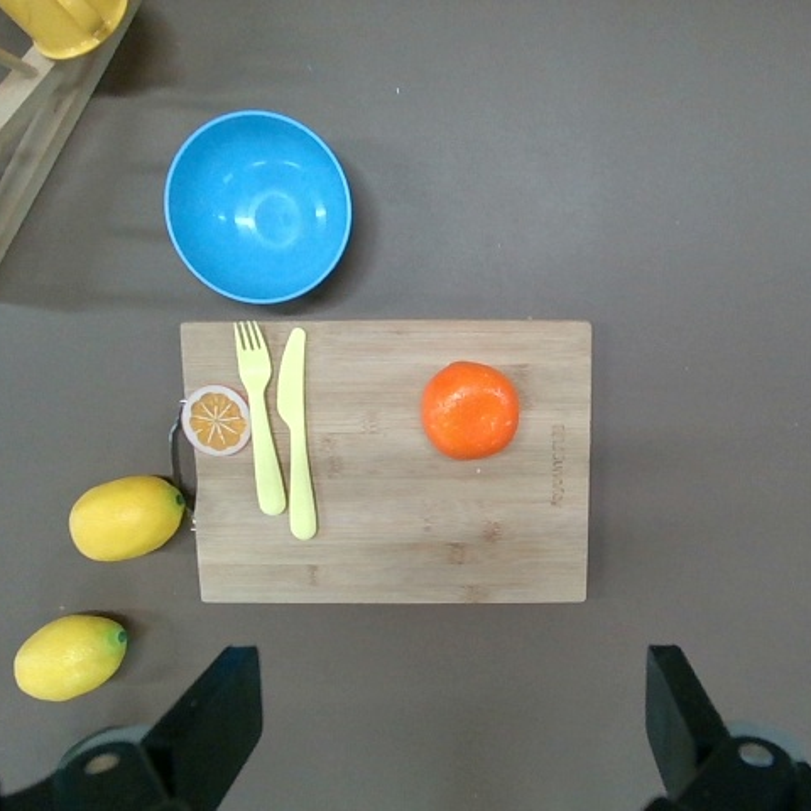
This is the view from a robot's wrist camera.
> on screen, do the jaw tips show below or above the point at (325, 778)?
Above
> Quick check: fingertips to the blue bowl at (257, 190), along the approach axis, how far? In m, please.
0.358 m
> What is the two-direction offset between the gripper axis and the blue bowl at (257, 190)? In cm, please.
17.5 cm left, 20.4 cm up
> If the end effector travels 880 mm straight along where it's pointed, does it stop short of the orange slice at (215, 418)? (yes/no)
No
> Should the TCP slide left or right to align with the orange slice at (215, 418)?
Left
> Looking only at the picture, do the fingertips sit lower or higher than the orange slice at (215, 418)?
Lower
